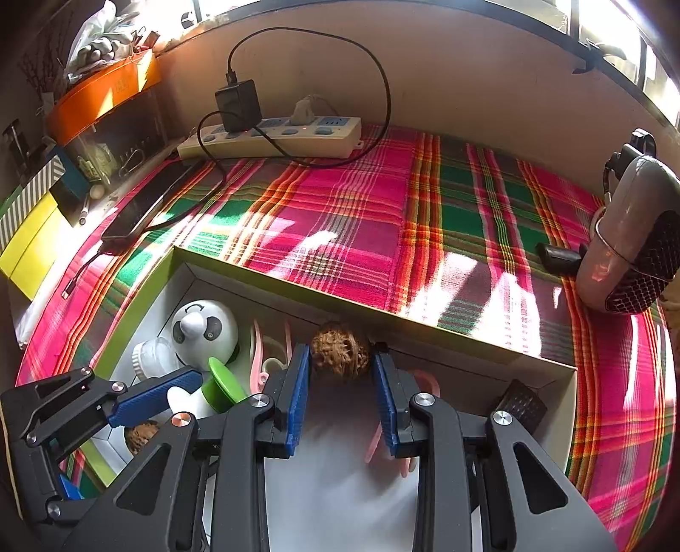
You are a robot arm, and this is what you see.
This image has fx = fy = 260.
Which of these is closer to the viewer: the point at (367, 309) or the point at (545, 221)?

The point at (367, 309).

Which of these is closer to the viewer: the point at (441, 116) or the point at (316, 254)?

The point at (316, 254).

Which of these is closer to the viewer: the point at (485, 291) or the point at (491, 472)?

The point at (491, 472).

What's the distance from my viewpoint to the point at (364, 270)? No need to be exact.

Roughly 7 inches.

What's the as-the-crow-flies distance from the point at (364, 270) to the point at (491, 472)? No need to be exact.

Roughly 5 inches.

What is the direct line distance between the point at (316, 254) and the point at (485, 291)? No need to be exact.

Roughly 5 inches.

